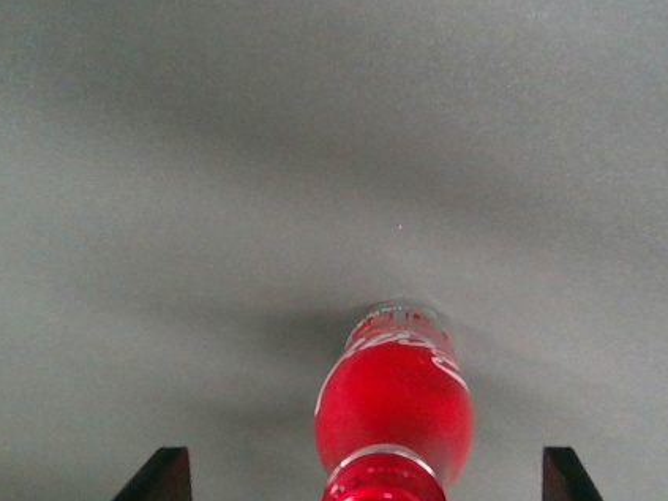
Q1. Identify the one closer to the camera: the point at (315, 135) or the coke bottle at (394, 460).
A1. the coke bottle at (394, 460)

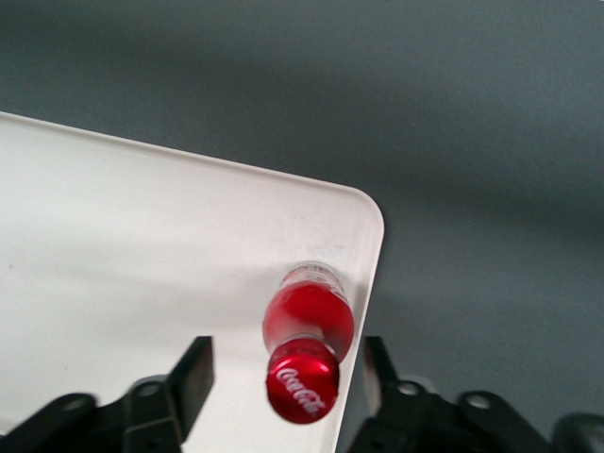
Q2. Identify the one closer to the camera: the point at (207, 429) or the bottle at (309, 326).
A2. the bottle at (309, 326)

